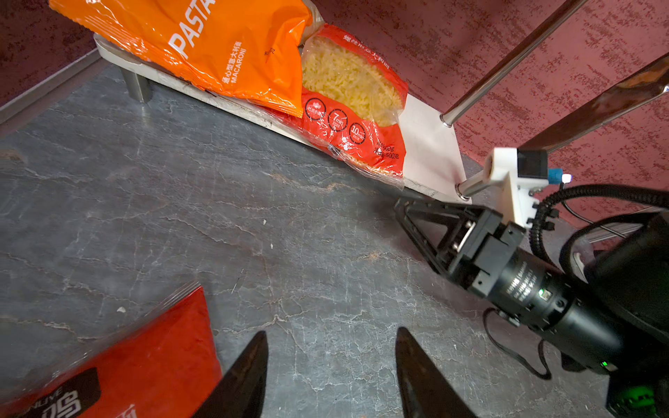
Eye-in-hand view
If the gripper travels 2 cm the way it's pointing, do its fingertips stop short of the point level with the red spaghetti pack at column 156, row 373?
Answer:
Yes
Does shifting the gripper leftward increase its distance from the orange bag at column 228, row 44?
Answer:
No
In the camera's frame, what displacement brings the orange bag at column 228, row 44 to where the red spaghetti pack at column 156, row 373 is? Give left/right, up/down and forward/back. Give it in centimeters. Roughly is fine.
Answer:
left by 2, down by 25, back by 7
